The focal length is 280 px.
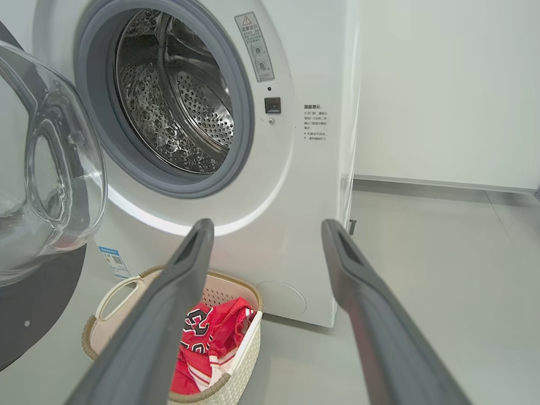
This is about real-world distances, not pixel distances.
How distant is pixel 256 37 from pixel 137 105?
0.297 m

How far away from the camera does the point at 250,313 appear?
469 millimetres

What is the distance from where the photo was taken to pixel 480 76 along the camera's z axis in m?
0.774

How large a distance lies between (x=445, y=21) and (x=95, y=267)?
1.185m

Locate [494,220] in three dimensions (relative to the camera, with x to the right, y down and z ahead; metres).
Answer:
(0.688, 0.056, 0.854)

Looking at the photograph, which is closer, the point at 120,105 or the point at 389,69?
the point at 120,105

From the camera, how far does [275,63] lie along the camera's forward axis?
0.347 m

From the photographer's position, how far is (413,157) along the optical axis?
3.035 feet

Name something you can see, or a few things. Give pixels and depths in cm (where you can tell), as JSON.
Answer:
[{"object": "clothes", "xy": [212, 332], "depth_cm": 48.7}, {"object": "basket", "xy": [91, 338], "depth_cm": 42.0}, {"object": "steel drum", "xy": [178, 95]}, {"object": "small blue label", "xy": [113, 262], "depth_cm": 64.6}]

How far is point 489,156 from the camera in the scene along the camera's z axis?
0.850 metres

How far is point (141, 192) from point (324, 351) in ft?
1.550

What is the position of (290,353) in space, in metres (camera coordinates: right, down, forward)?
(0.041, 0.298, 0.523)

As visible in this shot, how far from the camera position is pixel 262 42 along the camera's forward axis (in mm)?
341

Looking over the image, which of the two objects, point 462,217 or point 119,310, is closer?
point 119,310

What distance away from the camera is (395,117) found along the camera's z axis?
891 millimetres

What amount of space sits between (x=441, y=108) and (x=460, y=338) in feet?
2.085

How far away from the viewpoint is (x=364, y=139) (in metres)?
0.950

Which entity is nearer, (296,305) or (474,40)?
(296,305)
